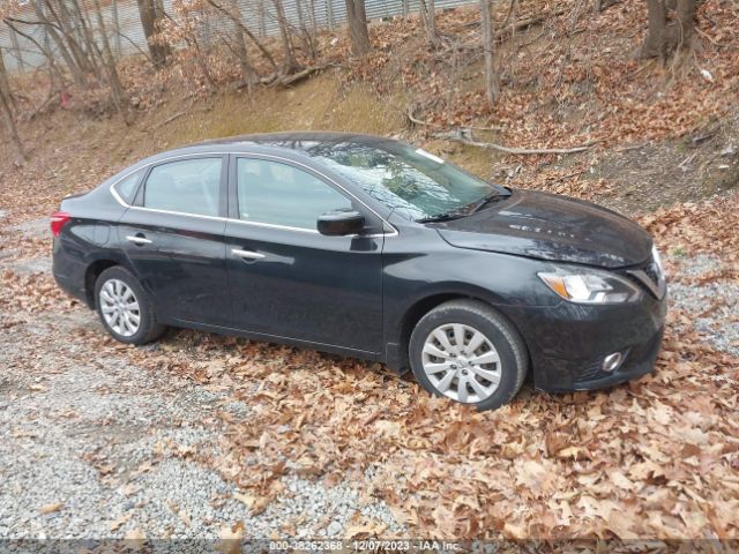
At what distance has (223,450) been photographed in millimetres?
3822

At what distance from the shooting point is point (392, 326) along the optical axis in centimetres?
407

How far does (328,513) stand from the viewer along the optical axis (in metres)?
3.21

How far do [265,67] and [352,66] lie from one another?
3603mm

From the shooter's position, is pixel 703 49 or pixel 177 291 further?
pixel 703 49

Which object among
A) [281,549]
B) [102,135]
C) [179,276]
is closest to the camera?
[281,549]

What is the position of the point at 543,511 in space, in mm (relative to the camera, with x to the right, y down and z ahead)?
(836, 1130, 2998)

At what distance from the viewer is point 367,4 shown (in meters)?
15.8

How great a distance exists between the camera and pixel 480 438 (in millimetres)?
3623

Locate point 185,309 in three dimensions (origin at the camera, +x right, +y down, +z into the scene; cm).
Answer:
(-148, 26, 502)

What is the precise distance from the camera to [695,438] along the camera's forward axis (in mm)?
3354

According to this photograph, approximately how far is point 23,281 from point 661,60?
9.61 meters

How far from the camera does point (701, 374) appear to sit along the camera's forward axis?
3996mm

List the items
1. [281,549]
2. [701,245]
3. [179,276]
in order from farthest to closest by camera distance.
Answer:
1. [701,245]
2. [179,276]
3. [281,549]

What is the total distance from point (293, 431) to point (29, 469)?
1589mm

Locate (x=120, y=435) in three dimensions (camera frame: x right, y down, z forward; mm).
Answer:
(-1625, 1037, 4070)

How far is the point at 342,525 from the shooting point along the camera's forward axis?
3111 mm

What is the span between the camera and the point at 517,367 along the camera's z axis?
3705 millimetres

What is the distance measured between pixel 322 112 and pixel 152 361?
10017mm

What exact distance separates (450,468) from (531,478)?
1.44 ft

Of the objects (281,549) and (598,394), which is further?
(598,394)

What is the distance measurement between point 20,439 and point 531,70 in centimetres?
970

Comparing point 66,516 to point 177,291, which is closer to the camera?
point 66,516
